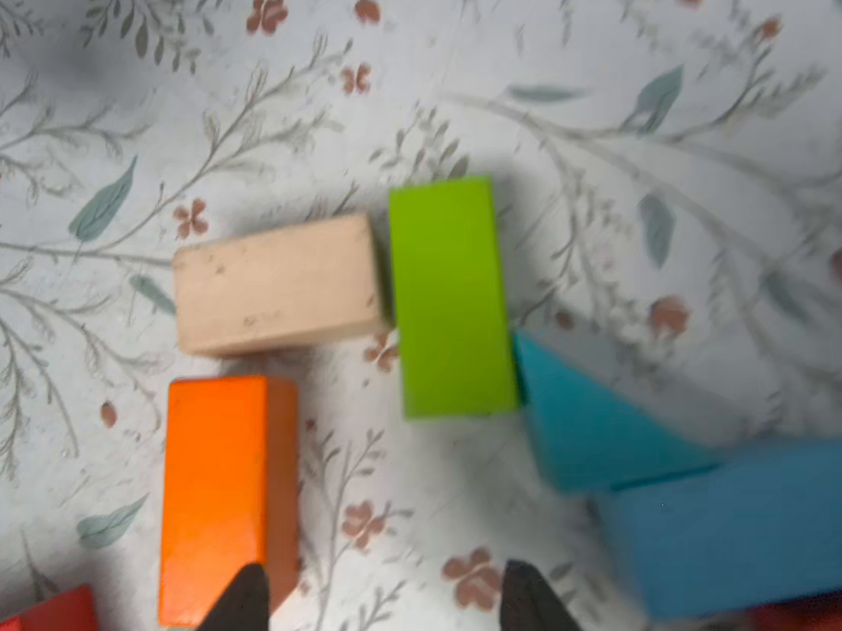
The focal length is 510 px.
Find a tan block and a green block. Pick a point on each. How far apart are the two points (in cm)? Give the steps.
Tan block: pixel (285, 286), depth: about 14.5 cm
Green block: pixel (458, 366), depth: about 13.4 cm
Gap in the image plane: about 5.1 cm
Depth gap = 14.5 - 13.4 = 1.1 cm
Straight-line distance = sqrt(gap in the image plane^2 + depth gap^2) = sqrt(5.1^2 + 1.1^2) = 5.2 cm
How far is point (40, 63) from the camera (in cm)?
20.8
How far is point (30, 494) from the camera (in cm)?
17.4
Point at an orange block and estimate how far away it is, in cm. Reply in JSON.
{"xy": [228, 522], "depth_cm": 13.4}
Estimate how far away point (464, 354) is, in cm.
13.4
